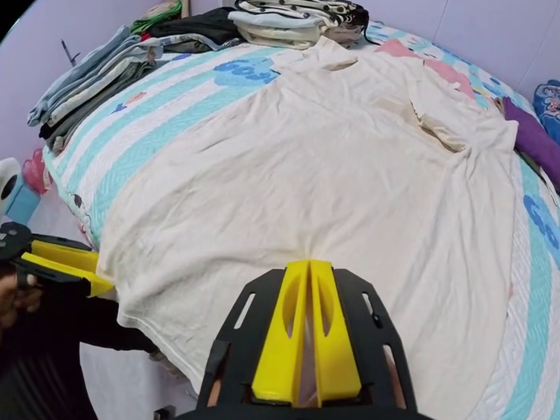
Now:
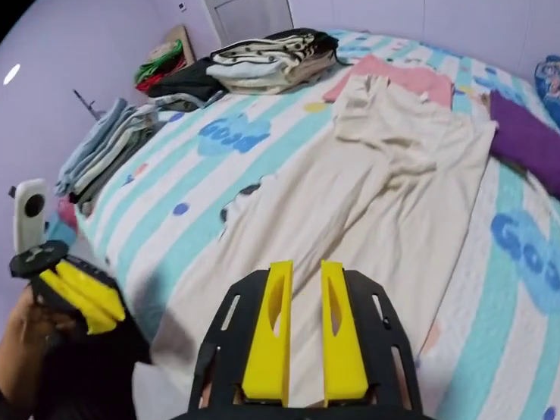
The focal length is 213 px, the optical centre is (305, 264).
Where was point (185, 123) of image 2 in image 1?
[194, 61]
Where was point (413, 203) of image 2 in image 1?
[473, 166]
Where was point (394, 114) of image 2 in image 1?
[435, 90]
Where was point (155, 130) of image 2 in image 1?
[155, 66]
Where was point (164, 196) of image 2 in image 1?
[171, 119]
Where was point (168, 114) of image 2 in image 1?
[170, 56]
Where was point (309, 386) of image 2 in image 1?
[426, 347]
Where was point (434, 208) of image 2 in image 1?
[487, 176]
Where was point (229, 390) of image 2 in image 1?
on the gripper
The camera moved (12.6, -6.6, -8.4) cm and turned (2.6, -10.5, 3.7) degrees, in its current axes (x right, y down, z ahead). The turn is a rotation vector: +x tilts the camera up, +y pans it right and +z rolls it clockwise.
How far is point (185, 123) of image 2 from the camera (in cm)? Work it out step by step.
In image 1: (194, 61)
Lens distortion: too large to triangulate
Depth: about 54.5 cm
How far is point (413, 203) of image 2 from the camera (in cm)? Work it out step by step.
In image 1: (473, 166)
Lens distortion: too large to triangulate
Depth: about 28.8 cm
